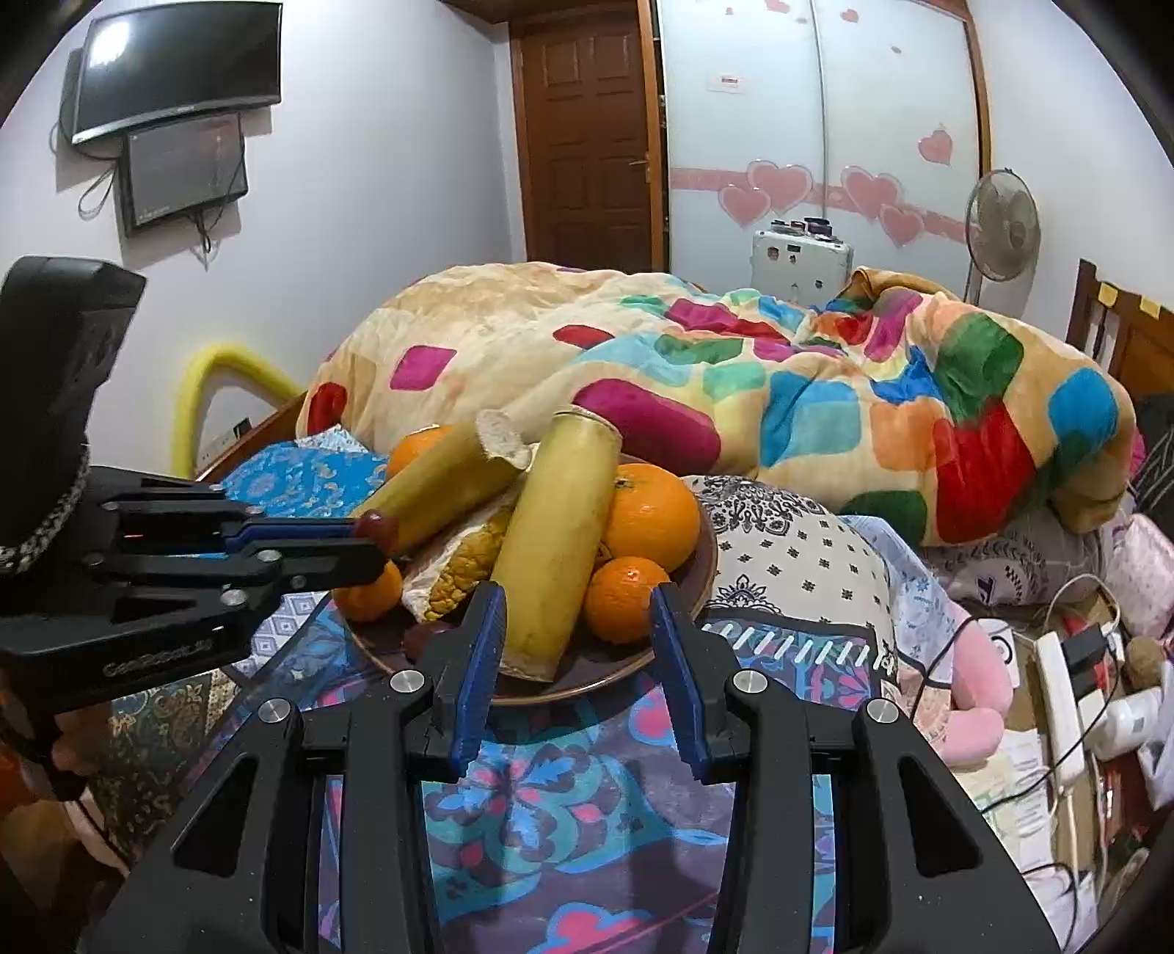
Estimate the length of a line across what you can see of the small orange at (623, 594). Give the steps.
True span ≈ 3.5 cm
Edge pixels: (606, 641), (638, 557)
Span in the image = √((638 − 606)² + (641 − 557)²) = 90 px
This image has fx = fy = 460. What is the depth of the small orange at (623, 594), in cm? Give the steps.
Depth = focal length × true span ÷ span in the image = 460 × 3.5 ÷ 90 = 17.9 cm
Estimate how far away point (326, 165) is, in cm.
114.7
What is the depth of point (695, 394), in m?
0.482
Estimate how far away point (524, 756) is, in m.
0.151
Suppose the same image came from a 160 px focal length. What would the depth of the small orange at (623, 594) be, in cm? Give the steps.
Depth = focal length × true span ÷ span in the image = 160 × 3.5 ÷ 90 = 6.2 cm
